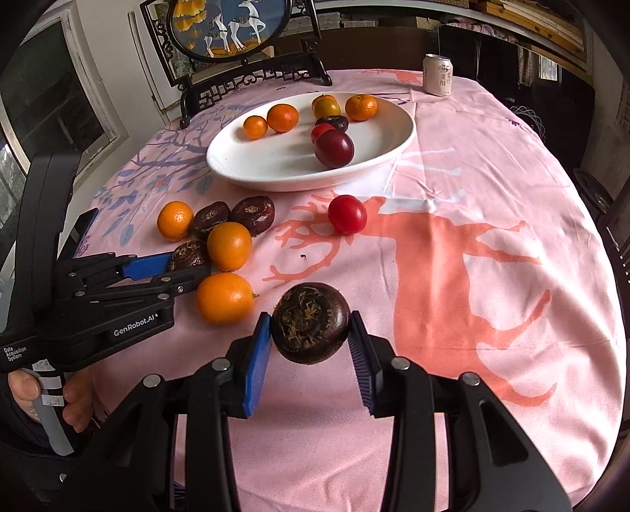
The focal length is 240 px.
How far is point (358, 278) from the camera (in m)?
0.16
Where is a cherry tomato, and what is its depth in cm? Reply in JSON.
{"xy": [346, 212], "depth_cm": 17.8}
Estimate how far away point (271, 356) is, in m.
0.14
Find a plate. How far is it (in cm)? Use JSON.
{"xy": [278, 162], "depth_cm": 26.0}
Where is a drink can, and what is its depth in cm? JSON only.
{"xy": [436, 68], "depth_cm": 31.8}
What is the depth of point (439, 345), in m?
0.13
